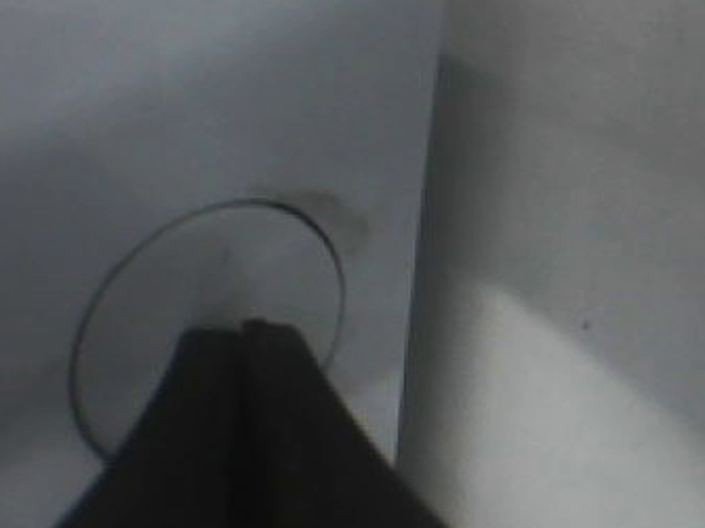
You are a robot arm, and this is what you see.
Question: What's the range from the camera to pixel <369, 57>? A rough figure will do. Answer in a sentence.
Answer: Pixel <369, 57> sits 12 centimeters from the camera.

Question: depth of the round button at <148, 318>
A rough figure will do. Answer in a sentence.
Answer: Relative to the camera, the round button at <148, 318> sits at a depth of 12 centimeters.

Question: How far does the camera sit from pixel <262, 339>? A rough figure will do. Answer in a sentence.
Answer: The camera's distance to pixel <262, 339> comes out to 11 centimeters.

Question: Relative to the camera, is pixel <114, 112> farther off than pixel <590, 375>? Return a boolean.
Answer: False

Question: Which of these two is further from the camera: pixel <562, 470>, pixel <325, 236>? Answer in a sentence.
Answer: From the camera's viewpoint, the farther of pixel <562, 470> and pixel <325, 236> is pixel <562, 470>.

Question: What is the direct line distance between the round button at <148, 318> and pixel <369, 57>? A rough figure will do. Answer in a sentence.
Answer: The direct distance between the round button at <148, 318> and pixel <369, 57> works out to 4 centimeters.

